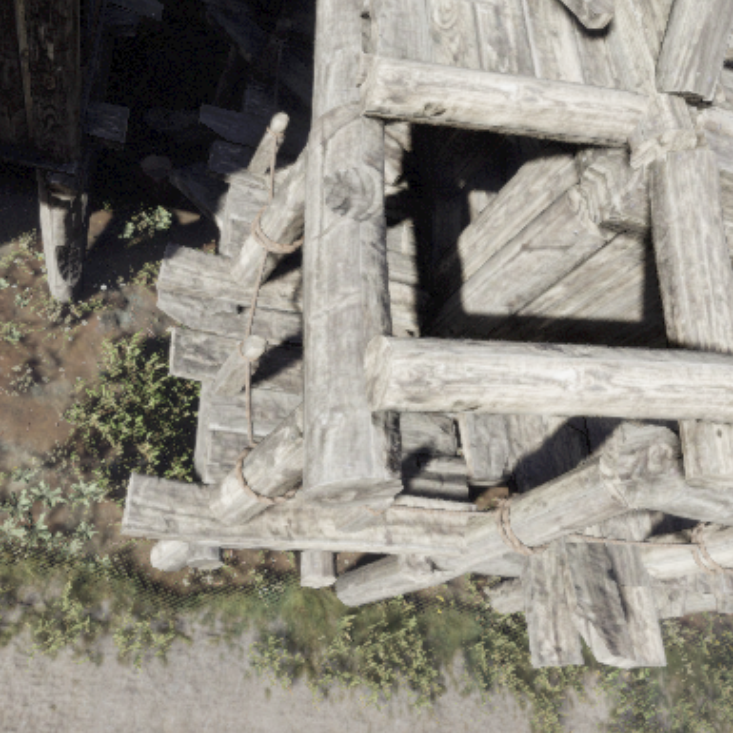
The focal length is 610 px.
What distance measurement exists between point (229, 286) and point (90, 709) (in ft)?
15.3

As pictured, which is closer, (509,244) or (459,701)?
(509,244)

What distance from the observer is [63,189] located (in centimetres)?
569

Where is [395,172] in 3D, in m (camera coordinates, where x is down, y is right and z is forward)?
(-2.37, 0.32, 7.46)

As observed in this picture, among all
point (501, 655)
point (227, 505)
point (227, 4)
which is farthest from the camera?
point (501, 655)

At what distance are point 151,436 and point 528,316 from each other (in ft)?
15.4

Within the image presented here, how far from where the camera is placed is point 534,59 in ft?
16.1

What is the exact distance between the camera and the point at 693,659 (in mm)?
9939

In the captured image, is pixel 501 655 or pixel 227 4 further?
pixel 501 655

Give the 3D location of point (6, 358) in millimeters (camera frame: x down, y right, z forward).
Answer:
(-95, -4549, 7323)

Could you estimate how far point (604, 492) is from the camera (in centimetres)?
460

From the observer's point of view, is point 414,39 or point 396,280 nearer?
point 414,39

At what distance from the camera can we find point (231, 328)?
20.2 feet

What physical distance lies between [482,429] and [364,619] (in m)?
3.16

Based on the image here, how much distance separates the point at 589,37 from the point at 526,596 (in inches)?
199

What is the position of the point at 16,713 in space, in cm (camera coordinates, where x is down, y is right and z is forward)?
(350, -354, 590)

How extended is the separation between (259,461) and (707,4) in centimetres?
461

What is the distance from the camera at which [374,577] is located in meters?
7.11

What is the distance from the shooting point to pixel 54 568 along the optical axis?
6.72 metres

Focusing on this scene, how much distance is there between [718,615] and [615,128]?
9.06 metres

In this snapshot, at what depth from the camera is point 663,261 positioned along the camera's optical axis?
4.52 metres

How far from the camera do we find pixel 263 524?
17.3 feet

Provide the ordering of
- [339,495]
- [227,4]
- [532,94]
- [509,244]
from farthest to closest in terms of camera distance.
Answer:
[227,4] → [509,244] → [532,94] → [339,495]
